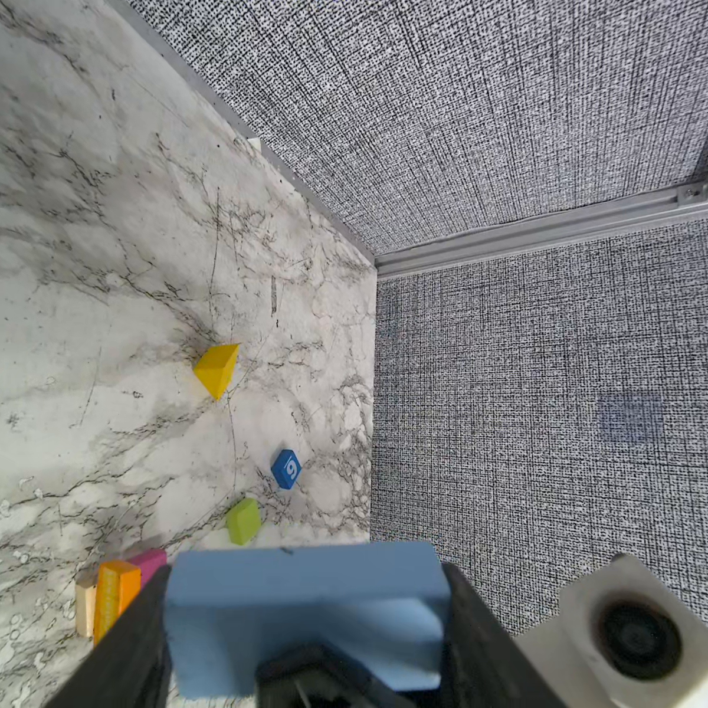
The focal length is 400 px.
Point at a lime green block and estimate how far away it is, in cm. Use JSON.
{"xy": [243, 520], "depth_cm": 38.3}
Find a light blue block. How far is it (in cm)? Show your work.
Pixel: (358, 598)
Edge pixels: (165, 624), (447, 615)
Apparent size = √((447 - 165)² + (624 - 615)²) = 282 px
Real size ≈ 5.7 cm
Depth = focal length × real size / apparent size = 400 × 5.7 / 282 = 8.1 cm
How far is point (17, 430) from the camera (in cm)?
24.4
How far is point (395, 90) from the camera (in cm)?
43.2
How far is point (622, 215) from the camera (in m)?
0.56
